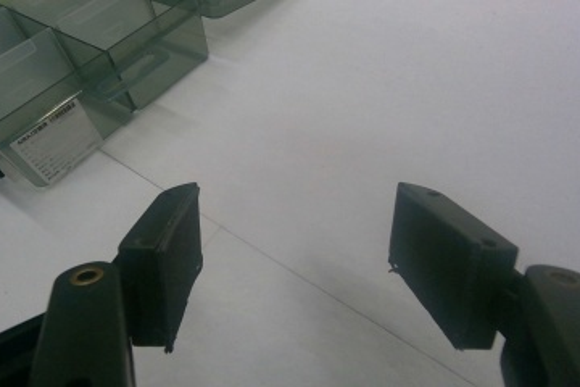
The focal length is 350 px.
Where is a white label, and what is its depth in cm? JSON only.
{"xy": [53, 145], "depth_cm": 16.3}
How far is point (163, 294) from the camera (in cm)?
6.9
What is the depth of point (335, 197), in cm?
15.5
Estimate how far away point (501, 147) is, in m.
0.161
